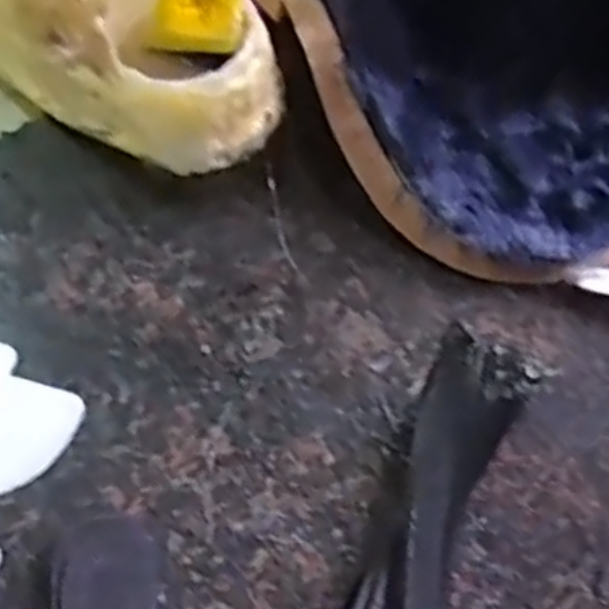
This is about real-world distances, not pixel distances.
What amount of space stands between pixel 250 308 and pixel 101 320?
0.07 metres

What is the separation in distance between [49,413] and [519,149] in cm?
24.7

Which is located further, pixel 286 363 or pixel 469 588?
pixel 286 363

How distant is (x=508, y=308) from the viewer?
41.1cm

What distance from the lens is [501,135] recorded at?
1.394 ft

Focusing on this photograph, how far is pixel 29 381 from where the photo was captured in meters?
0.38

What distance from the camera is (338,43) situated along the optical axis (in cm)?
42.3

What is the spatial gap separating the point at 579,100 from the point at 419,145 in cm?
8.0

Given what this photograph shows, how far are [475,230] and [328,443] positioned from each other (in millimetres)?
119

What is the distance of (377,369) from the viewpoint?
39.6 cm

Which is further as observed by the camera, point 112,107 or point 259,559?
point 112,107

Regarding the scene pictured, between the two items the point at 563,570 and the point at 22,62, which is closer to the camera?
the point at 563,570

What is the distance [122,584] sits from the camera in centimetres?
33.2

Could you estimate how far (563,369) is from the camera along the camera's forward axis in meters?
0.40

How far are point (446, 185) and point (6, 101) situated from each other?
0.24 metres

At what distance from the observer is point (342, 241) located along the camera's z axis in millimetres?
425

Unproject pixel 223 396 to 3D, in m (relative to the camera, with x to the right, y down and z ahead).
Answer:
(-0.037, 0.042, 0.387)

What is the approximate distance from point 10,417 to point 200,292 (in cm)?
10.5

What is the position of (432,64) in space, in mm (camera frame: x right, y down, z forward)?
(58, -109, 427)

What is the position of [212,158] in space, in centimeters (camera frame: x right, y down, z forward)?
(-4.3, -6.6, 41.6)

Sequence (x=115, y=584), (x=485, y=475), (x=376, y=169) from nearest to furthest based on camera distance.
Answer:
(x=115, y=584) → (x=485, y=475) → (x=376, y=169)

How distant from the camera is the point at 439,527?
350 mm

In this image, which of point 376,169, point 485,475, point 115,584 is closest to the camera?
point 115,584
